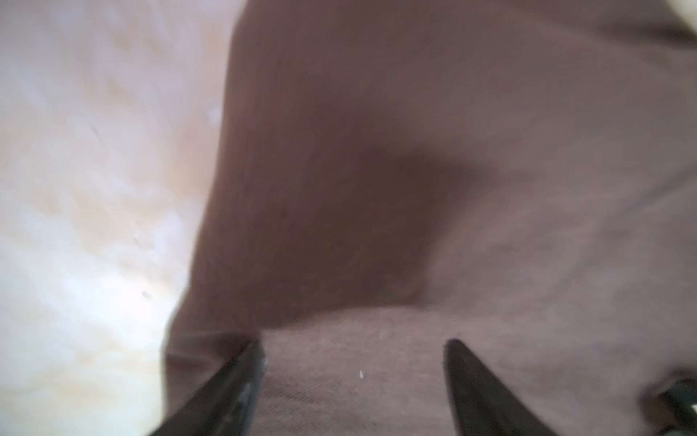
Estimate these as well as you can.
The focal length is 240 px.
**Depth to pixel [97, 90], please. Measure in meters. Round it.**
The camera sees pixel [97, 90] at a depth of 0.10m.

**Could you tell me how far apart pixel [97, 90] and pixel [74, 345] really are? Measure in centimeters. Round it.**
distance from pixel [97, 90] to pixel [74, 345] is roughly 11cm

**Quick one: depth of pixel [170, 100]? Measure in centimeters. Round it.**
Relative to the camera, pixel [170, 100] sits at a depth of 10cm.

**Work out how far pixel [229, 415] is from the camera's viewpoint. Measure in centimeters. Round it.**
Looking through the camera, pixel [229, 415] is about 8cm away.

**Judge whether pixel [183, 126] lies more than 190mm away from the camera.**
no

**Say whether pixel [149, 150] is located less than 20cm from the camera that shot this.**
yes

